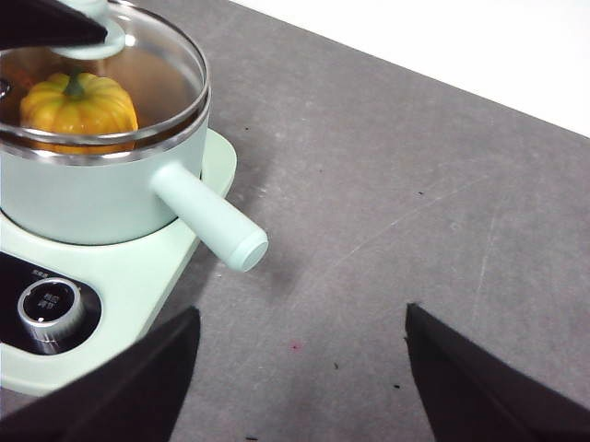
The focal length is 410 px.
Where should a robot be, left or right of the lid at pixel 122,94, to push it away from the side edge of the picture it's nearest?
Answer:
Left.
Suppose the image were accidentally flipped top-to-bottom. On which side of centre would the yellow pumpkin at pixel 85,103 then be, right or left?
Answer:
Left.
